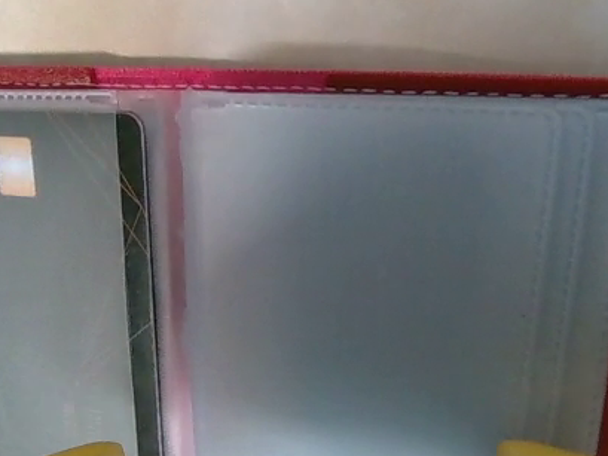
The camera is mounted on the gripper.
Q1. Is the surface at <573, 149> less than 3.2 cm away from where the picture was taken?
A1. no

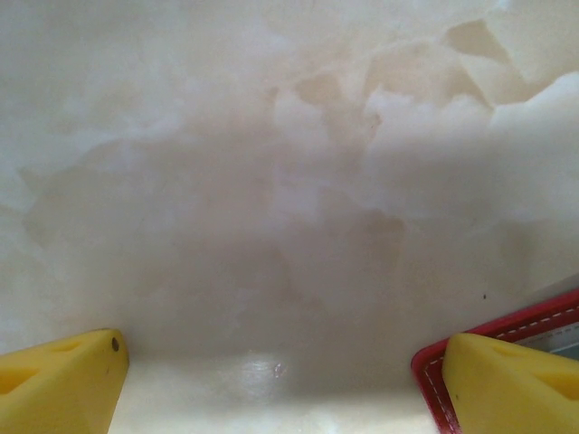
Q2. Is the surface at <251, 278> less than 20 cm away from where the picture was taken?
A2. yes

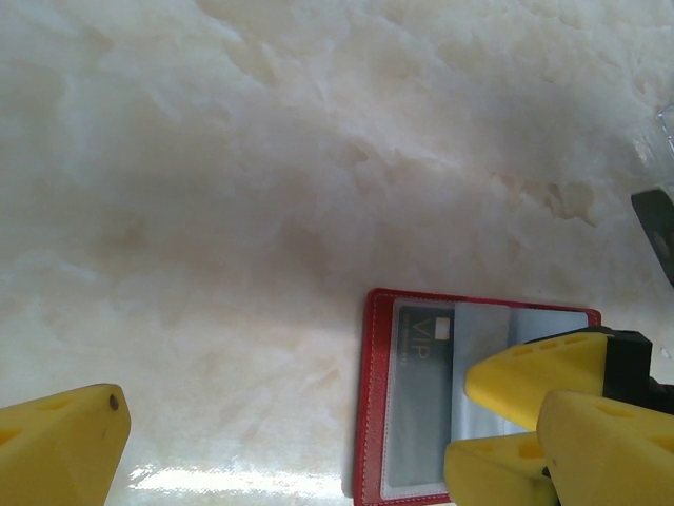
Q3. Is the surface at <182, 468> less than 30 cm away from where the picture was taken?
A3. yes

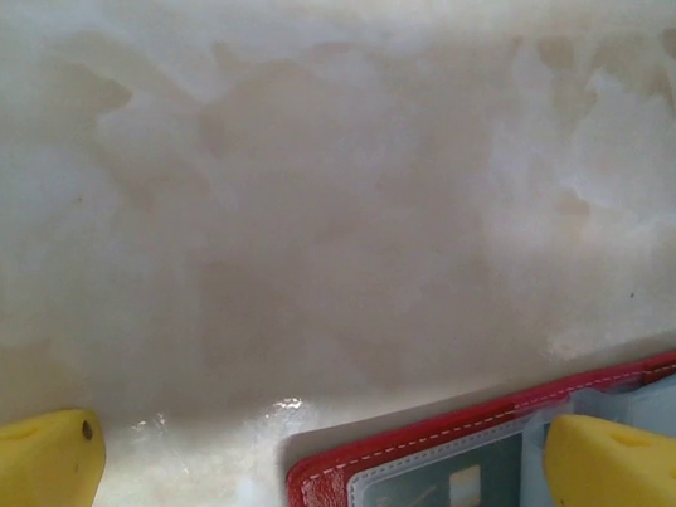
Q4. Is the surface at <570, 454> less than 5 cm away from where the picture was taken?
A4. no

